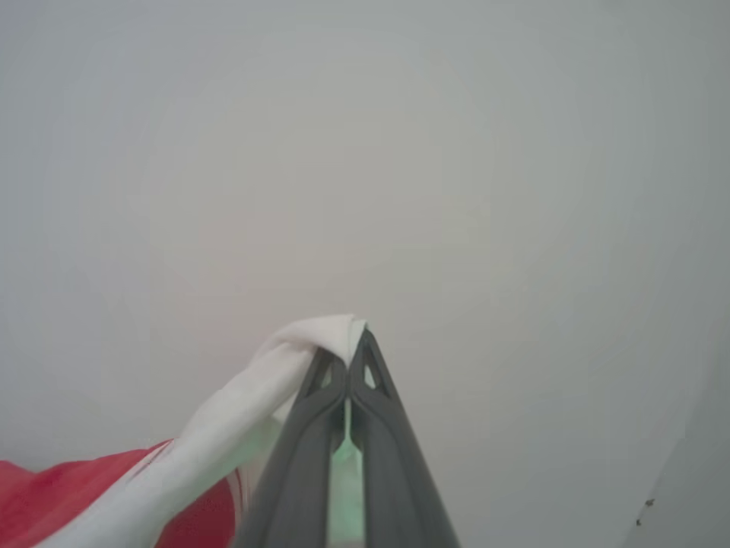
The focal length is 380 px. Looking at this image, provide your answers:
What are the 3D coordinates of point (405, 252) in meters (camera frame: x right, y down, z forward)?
(0.034, -0.018, 0.318)

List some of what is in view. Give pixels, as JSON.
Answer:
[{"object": "garment", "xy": [230, 434]}]

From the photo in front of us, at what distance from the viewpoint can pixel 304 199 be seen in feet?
1.004

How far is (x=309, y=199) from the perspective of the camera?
0.306 m

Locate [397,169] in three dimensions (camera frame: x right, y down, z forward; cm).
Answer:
(2.5, -8.3, 30.2)

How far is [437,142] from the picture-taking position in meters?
0.297

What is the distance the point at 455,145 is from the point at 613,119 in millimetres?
121

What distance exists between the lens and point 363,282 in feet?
1.064

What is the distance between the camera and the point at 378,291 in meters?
0.326

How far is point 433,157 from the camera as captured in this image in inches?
11.82

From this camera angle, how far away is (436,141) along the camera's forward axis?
11.70 inches

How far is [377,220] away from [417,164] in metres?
0.054

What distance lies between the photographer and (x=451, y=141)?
0.975ft
